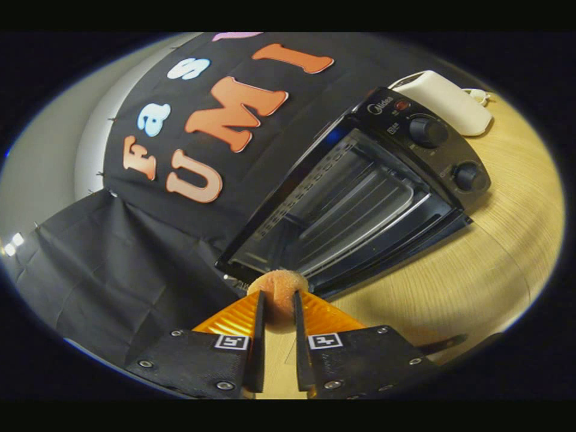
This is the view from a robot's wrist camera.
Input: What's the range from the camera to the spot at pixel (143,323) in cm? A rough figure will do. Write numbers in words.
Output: Forty-nine centimetres.
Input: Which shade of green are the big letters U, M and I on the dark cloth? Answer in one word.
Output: Orange
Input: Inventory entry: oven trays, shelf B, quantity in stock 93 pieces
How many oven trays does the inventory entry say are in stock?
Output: The entry lists 93 pieces in stock.
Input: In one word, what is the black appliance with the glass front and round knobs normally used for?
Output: Cooking
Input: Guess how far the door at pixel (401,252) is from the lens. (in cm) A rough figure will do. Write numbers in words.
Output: Twenty centimetres.
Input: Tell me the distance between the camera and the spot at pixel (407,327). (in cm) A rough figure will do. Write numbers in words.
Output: Fourteen centimetres.
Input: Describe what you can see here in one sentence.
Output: My gripper is holding a rounded, tan-orange object in front of a black Midea toaster oven on a pale wooden surface, with colourful letters on a dark cloth behind it.
